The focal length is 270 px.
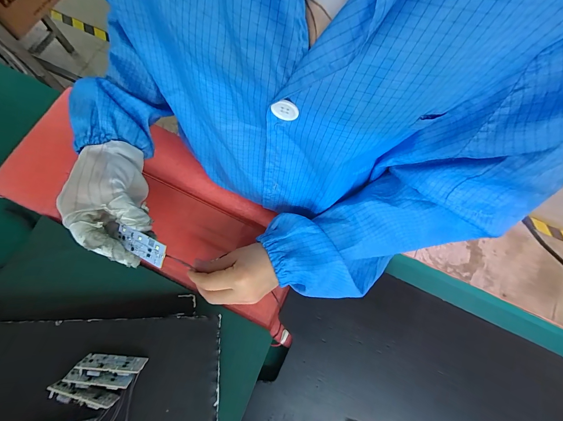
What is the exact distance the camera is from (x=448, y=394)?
340 millimetres

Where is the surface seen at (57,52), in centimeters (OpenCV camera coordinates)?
(-106.1, -74.6, 124.6)

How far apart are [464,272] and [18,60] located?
1.645 meters

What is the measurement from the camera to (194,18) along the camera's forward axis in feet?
0.568

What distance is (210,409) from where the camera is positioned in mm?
292

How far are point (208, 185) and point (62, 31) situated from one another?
5.109ft

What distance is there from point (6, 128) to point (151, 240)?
0.734 m

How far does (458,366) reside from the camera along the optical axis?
347 millimetres

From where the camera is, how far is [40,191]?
1.247 feet

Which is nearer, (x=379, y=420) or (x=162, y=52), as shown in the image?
(x=162, y=52)

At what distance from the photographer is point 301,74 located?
16.1 centimetres

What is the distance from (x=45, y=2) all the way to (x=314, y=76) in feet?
3.213

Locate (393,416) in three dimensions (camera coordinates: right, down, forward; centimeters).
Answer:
(13.5, 25.0, 33.5)

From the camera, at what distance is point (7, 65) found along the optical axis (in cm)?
64.5

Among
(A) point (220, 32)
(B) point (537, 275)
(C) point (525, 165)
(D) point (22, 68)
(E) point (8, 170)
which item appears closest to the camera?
(A) point (220, 32)

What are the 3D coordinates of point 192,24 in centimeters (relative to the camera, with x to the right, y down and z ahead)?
(-5.9, -12.2, 17.6)

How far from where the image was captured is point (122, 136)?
301mm

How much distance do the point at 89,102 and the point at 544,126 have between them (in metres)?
0.396

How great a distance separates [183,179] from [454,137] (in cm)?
33.5

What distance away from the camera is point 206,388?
0.973ft

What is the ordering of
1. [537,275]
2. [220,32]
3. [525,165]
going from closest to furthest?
1. [220,32]
2. [525,165]
3. [537,275]

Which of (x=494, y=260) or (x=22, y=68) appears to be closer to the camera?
(x=22, y=68)

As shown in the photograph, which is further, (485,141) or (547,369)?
(547,369)
